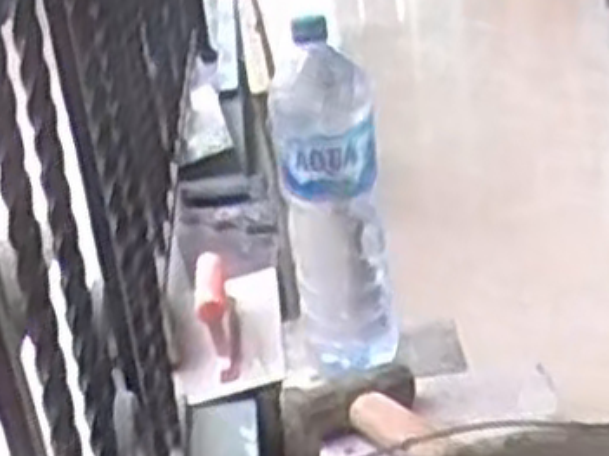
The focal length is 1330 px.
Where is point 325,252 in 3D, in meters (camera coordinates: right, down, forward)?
(0.018, 0.021, 1.146)

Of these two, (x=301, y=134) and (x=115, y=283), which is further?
(x=301, y=134)

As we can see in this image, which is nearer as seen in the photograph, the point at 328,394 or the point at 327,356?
the point at 328,394

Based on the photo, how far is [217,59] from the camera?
7.822ft

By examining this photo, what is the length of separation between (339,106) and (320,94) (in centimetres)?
1.9

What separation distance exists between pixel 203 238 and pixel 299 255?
0.402 m

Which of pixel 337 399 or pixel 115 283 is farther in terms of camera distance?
pixel 337 399

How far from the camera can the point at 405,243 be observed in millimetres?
1647

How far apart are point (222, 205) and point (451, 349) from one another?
0.509 meters

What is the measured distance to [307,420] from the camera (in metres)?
1.069

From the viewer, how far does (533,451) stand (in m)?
0.678

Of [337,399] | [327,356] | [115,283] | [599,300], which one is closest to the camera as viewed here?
[115,283]

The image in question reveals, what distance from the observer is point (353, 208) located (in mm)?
1119

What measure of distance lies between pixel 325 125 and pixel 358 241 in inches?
4.33

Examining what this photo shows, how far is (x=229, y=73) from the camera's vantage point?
224.0cm

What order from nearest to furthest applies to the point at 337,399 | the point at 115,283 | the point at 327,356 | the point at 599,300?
the point at 115,283 < the point at 337,399 < the point at 327,356 < the point at 599,300

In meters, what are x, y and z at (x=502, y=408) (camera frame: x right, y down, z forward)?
(0.169, 0.154, 1.135)

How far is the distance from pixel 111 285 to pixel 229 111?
1.236 m

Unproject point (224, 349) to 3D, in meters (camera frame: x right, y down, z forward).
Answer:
(-0.074, 0.113, 1.246)

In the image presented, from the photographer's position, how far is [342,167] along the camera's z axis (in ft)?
3.552

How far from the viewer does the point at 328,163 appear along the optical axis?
1079 millimetres

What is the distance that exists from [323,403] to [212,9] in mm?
1734

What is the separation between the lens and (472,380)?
114.2 cm
